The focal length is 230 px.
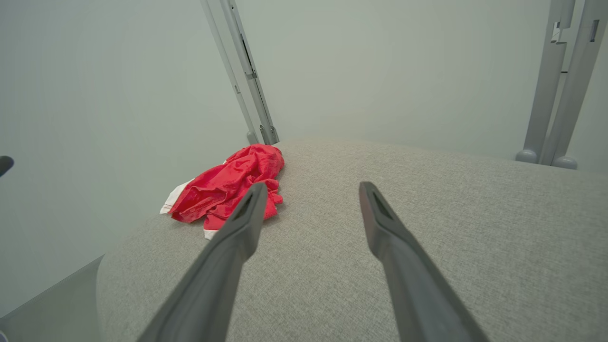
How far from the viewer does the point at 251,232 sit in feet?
0.278

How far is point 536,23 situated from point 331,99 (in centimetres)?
56.7

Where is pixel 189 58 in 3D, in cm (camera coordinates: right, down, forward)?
(-45.0, -44.2, 91.9)

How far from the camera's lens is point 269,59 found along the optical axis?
1.007 metres

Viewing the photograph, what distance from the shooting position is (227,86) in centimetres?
104.8

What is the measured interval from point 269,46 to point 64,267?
1.137 metres

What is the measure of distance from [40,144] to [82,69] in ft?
0.901

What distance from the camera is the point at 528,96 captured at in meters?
0.485

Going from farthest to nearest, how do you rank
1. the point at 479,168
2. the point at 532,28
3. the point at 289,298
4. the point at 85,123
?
the point at 85,123, the point at 532,28, the point at 479,168, the point at 289,298

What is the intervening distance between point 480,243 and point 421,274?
198 millimetres

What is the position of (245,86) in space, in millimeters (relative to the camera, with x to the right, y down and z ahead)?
(-268, -391, 1098)

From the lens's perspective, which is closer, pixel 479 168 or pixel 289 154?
pixel 479 168

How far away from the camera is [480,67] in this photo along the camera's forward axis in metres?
0.524

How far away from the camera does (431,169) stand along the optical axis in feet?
1.089

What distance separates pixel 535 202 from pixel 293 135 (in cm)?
98.3

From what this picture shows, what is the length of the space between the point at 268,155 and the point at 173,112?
730mm

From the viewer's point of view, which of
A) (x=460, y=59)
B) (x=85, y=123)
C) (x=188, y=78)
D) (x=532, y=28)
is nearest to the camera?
(x=532, y=28)

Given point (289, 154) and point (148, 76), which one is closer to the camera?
point (289, 154)

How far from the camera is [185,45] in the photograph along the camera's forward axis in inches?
35.51

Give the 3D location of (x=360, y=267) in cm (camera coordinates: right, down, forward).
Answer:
(5.5, 9.3, 22.2)

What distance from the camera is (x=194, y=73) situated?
949 mm

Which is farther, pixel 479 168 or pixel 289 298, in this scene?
pixel 479 168

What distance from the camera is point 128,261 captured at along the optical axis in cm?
34.5
